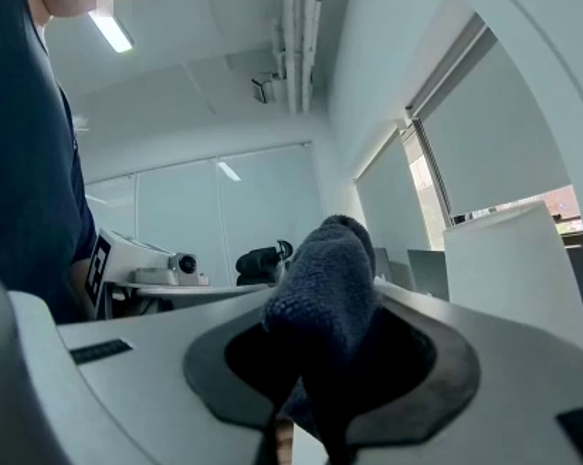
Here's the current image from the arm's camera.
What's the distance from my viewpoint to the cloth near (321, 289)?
~2.7 inches.
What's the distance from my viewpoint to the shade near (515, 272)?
~4.8 inches.
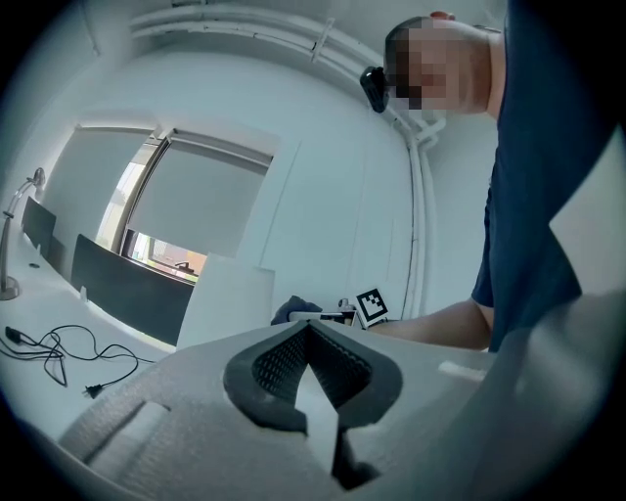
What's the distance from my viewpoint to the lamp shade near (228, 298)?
~7.2 inches.
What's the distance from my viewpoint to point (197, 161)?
~26.2 inches.
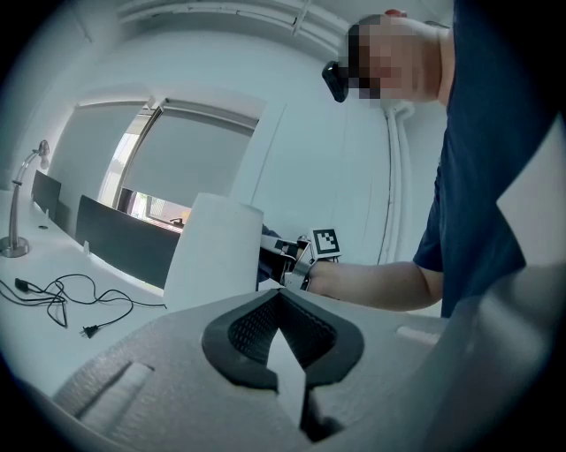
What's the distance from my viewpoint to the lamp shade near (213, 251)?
~6.8 inches.
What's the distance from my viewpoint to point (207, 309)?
~2.7 inches.
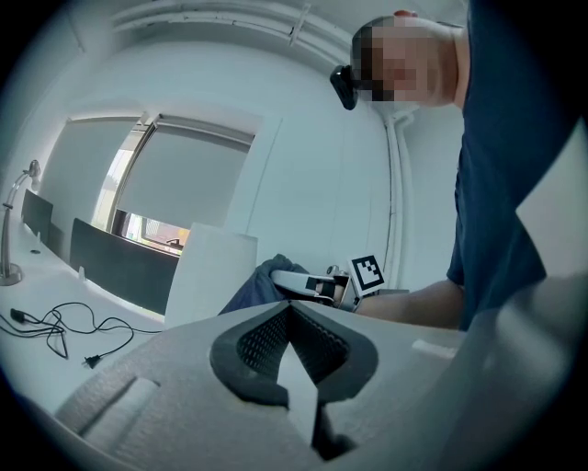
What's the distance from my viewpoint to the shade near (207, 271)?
~7.0 inches.
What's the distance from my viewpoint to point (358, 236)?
~32.0 inches.
